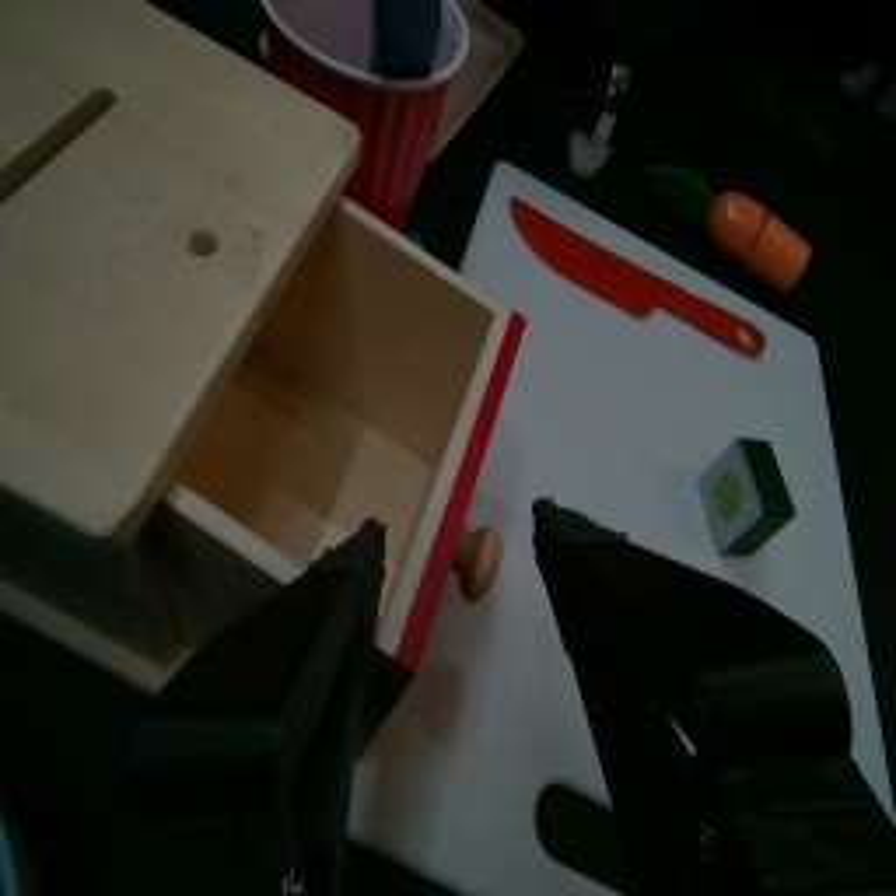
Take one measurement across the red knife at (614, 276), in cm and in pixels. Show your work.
Real size ≈ 17.5 cm
Edges: (517, 225), (758, 354)
Apparent size = sqrt((758 - 517)^2 + (354 - 225)^2) = 273 px
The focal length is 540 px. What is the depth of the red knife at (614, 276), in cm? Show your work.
Depth = focal length * real size / apparent size = 540 * 17.5 / 273 = 34.6 cm
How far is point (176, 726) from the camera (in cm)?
7.1
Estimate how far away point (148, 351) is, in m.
0.13
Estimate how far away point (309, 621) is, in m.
0.09
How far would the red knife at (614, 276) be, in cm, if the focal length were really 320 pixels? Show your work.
Depth = focal length * real size / apparent size = 320 * 17.5 / 273 = 20.5 cm
